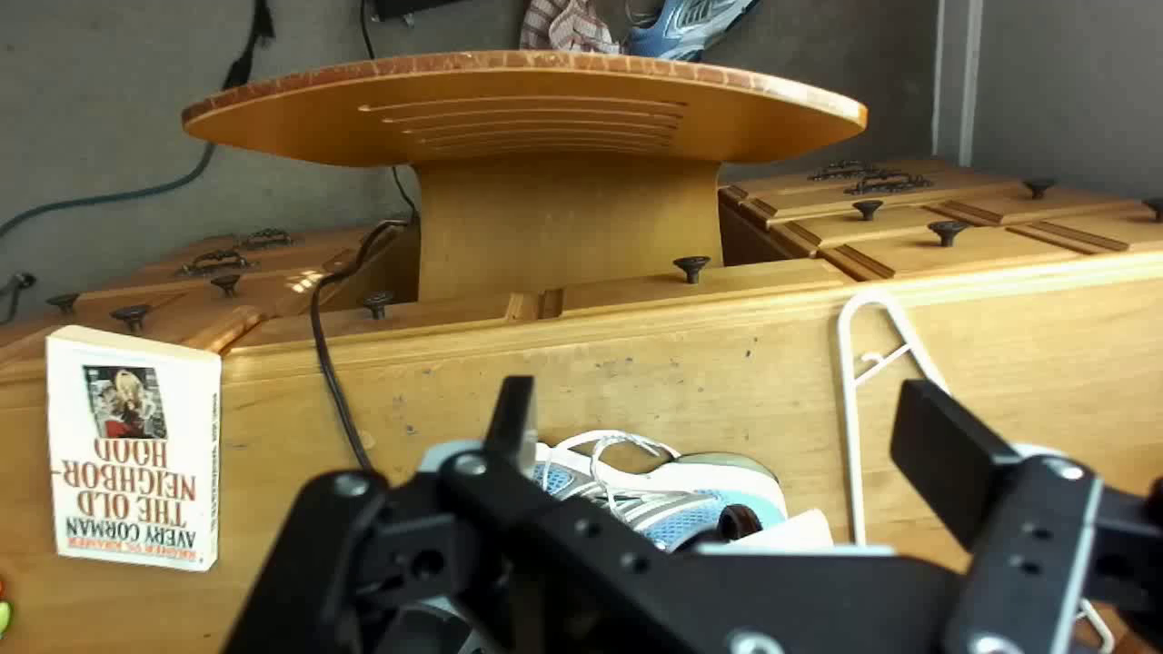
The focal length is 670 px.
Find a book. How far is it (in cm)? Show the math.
Location: (134, 411)
Opposite edges: (49, 446), (218, 449)
Size in pixels = sqrt((218 - 49)**2 + (449 - 446)**2) = 169 px
True size ~ 11.6 cm
Depth = focal length * true size / size in pixels = 670 * 11.6 / 169 = 46.0 cm
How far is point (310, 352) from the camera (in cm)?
48.8
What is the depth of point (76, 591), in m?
0.542
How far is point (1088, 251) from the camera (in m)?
0.499
